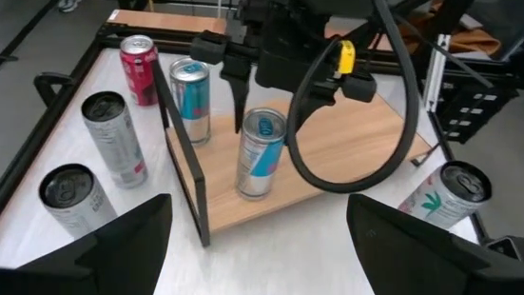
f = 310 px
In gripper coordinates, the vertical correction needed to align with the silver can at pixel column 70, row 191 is 0.089 meters down.
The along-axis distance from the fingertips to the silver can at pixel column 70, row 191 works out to 0.183 meters.
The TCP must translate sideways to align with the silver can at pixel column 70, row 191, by 0.172 meters left.
